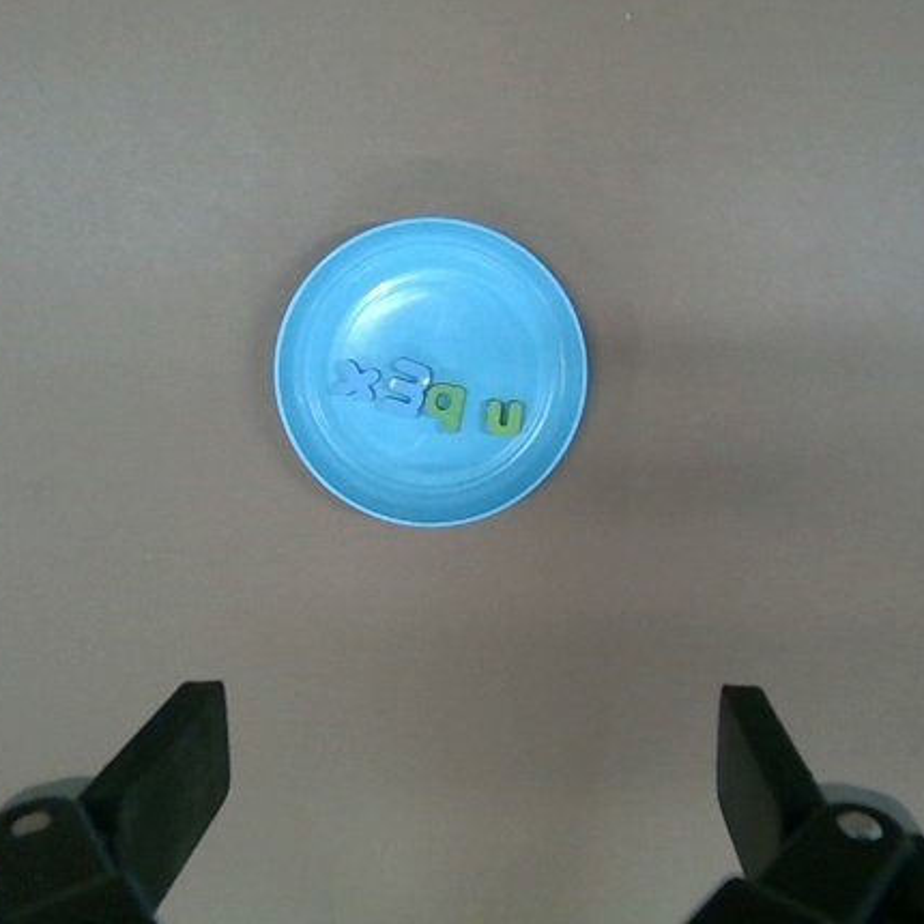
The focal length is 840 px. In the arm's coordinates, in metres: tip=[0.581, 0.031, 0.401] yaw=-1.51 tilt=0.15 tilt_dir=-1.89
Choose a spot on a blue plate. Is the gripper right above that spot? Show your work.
Blue plate: at (428, 355)
Spot straight below the gripper: (428, 428)
Error right in the image ≈ 0.002 m
Error up in the image ≈ 0.048 m
Image right, in the arm's axes = (cos(yaw), sin(yaw)) = (cos(-1.51), sin(-1.51)) = (0.061, -0.998)
Image up, in the arm's axes = (-sin(yaw), cos(yaw)) = (0.998, 0.061)
Move = error right × image right + error up × image up = 0.002 × (0.061, -0.998) + 0.048 × (0.998, 0.061) = (0.048, 0.001) m
New position = tip + move = (0.581, 0.031) + (0.048, 0.001) = (0.629, 0.032) m
Length of the move = √(0.048² + 0.001²) = 0.048 m
Lined up (within 0.02 m)? 0.048 ≥ 0.02, so no
